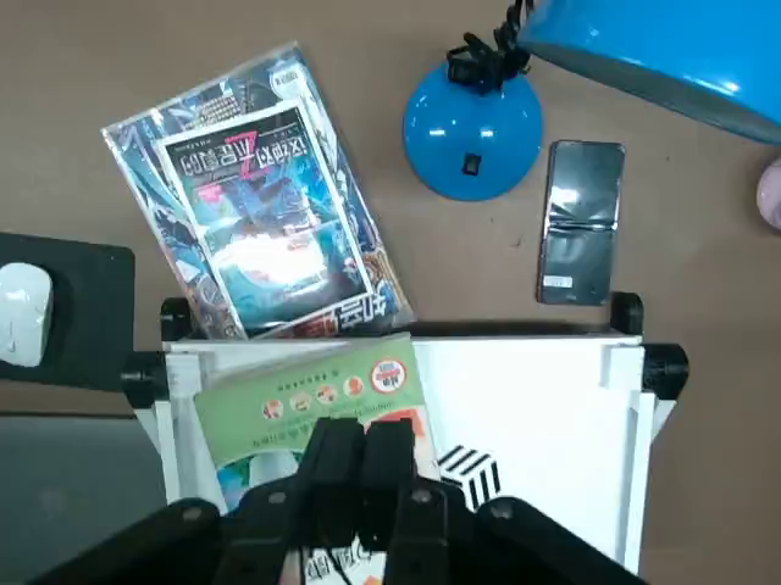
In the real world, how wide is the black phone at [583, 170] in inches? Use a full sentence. A grasp on the black phone at [583, 170] requires a jaw opening of about 3.0 in.
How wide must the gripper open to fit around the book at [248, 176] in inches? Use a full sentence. Edge to edge, the book at [248, 176] spans 5.5 in.
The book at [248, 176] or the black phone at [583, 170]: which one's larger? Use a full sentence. Between the book at [248, 176] and the black phone at [583, 170], the physically larger object is the book.
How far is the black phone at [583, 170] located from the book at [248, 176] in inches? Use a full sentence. The 3D distance between the black phone at [583, 170] and the book at [248, 176] comes to 13.3 in.
